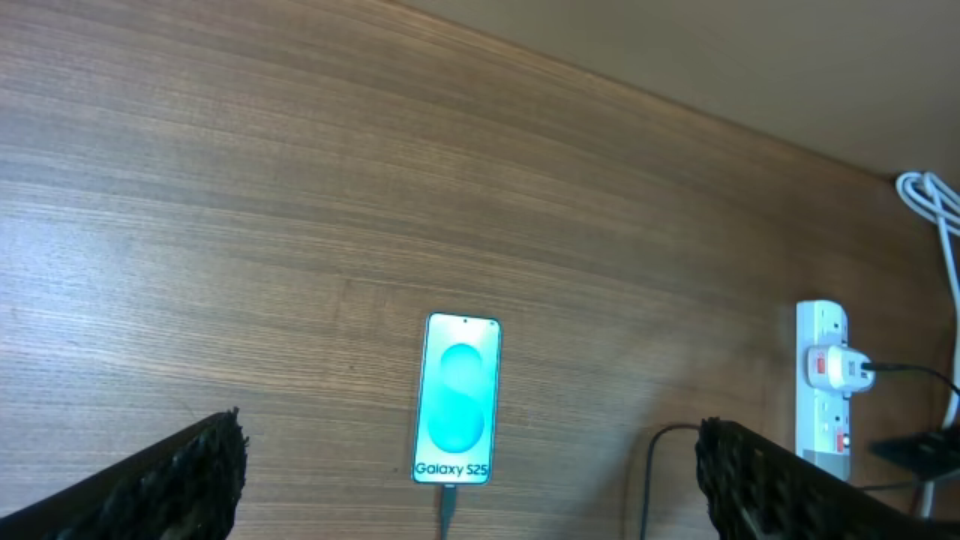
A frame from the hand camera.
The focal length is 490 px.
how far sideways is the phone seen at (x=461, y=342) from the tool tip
Probably 1.8 centimeters left.
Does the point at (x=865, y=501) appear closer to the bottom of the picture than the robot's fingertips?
Yes.
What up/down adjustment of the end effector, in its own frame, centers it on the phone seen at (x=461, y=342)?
It's 18.0 centimeters down in the gripper's frame.
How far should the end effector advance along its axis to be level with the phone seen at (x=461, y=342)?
Roughly 29.6 centimeters.
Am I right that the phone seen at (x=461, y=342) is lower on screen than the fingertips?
No.
